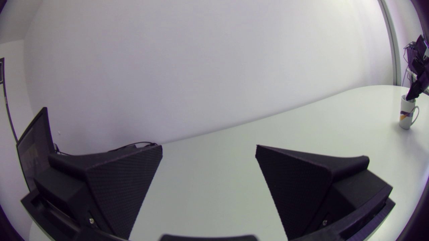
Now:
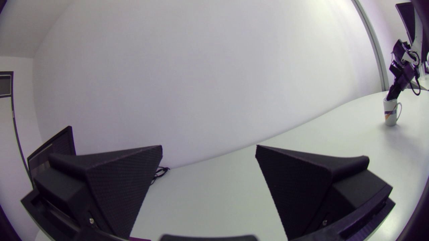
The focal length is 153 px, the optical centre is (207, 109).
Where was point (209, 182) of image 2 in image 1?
[197, 168]
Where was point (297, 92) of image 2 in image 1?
[304, 68]
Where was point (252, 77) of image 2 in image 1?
[254, 46]
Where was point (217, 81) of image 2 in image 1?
[211, 48]
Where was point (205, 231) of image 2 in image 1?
[187, 234]
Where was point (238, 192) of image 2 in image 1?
[229, 185]
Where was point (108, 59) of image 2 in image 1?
[92, 28]
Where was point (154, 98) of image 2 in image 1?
[140, 67]
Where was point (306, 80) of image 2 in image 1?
[314, 55]
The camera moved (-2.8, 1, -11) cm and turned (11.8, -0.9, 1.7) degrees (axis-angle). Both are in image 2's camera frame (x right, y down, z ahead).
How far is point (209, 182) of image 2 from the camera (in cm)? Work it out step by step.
In image 1: (197, 168)
Lens distortion: too large to triangulate
Estimated depth ≈ 57.0 cm
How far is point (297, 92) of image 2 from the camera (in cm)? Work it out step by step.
In image 1: (304, 68)
Lens distortion: too large to triangulate
Estimated depth ≈ 75.0 cm
